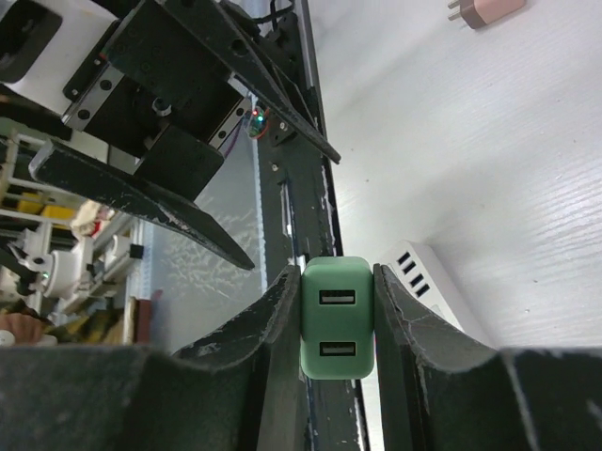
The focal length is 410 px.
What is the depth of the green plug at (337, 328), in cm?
14.3
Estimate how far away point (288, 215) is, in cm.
48.1
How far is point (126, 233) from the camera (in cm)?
87.4
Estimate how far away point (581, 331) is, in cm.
25.3
